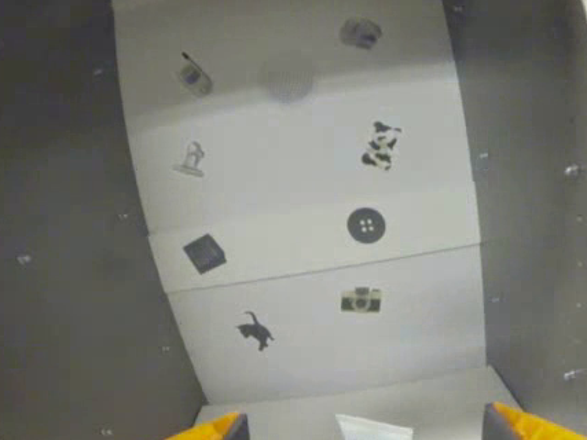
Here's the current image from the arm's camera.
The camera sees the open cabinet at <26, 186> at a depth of 0.282 m.
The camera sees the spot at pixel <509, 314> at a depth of 0.371 m.
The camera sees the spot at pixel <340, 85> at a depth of 0.433 m.
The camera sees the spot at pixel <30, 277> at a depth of 0.271 m.
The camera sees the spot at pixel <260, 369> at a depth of 0.483 m.
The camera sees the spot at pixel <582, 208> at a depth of 0.216 m.
